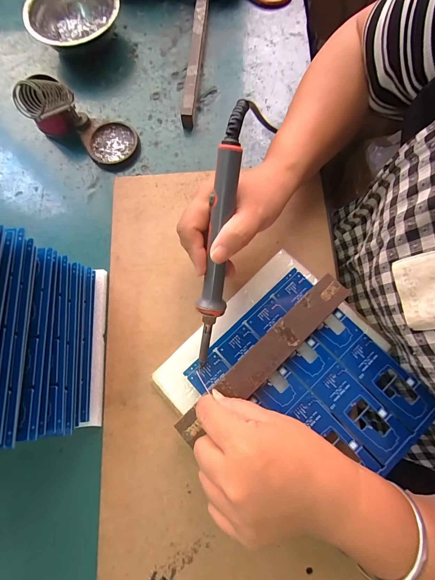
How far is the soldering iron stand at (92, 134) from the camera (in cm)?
32.9
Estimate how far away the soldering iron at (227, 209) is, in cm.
23.3
